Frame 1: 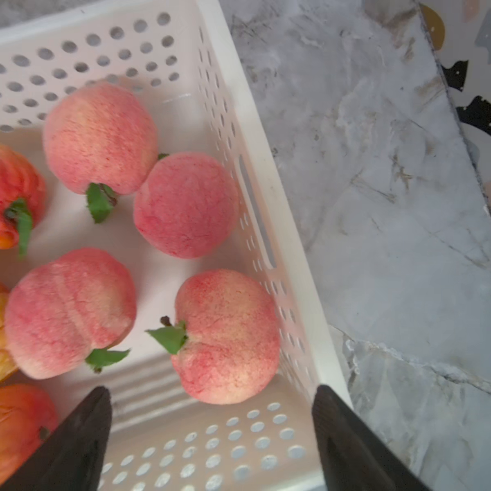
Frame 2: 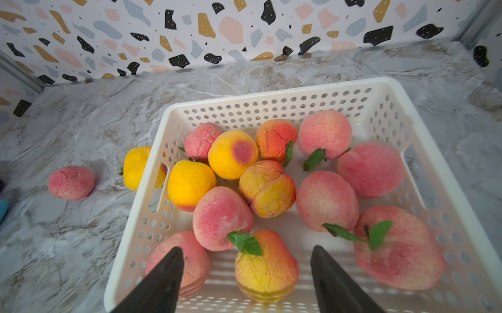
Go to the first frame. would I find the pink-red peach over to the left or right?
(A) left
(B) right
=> A
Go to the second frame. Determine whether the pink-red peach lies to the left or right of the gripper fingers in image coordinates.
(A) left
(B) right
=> B
